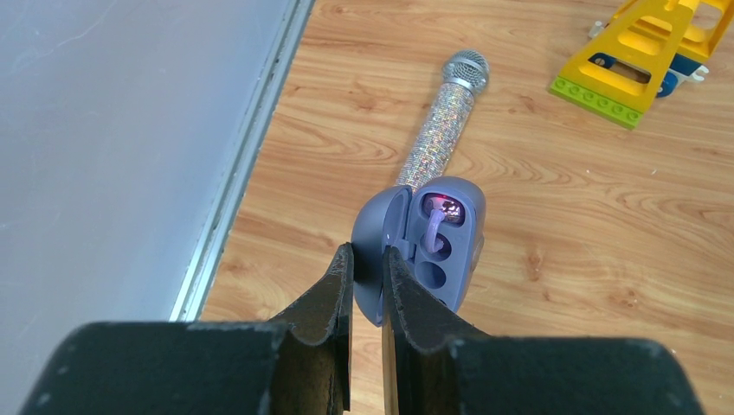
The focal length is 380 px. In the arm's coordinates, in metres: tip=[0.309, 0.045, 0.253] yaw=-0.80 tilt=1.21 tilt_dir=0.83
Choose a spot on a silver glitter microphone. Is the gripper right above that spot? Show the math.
Silver glitter microphone: at (467, 67)
Spot straight below the gripper: (402, 302)
Offset right in the picture ≈ 0.074 m
Offset up in the picture ≈ 0.234 m
Picture right, in the arm's axes = (cos(yaw), sin(yaw)) = (cos(-0.80), sin(-0.80)) = (0.697, -0.717)
Picture up, in the arm's axes = (-sin(yaw), cos(yaw)) = (0.717, 0.697)
Move = offset right × picture right + offset up × picture up = 0.074 × (0.697, -0.717) + 0.234 × (0.717, 0.697) = (0.219, 0.110) m
Target = tip + move = (0.309, 0.045) + (0.219, 0.110) = (0.528, 0.155) m
Distance to move = √(0.219² + 0.110²) = 0.245 m
Lined up (within 0.02 m)? 0.245 ≥ 0.02, so no
